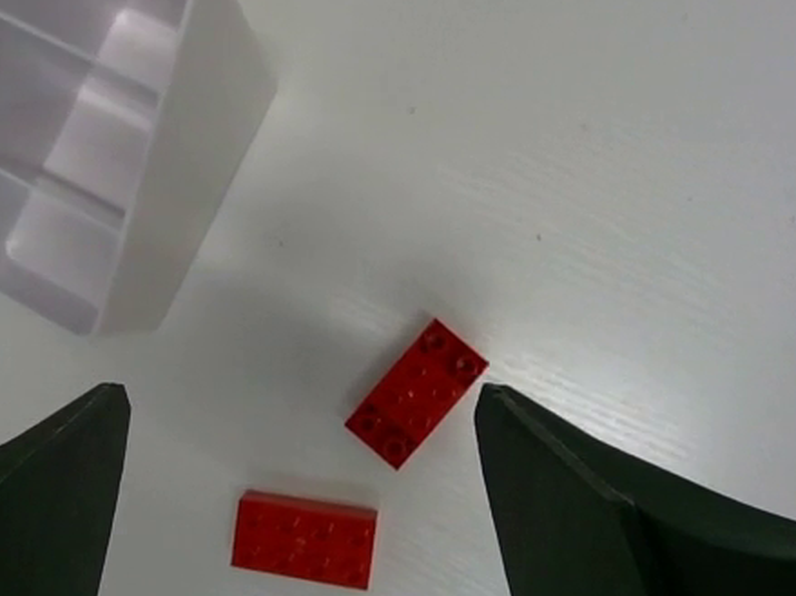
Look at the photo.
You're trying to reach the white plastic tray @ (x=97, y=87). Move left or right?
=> left
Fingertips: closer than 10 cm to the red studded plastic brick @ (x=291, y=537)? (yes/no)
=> no
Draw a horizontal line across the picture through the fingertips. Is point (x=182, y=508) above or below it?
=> below
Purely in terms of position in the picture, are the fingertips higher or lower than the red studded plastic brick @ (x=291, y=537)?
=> higher
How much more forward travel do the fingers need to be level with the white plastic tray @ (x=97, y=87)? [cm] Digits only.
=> 22.8
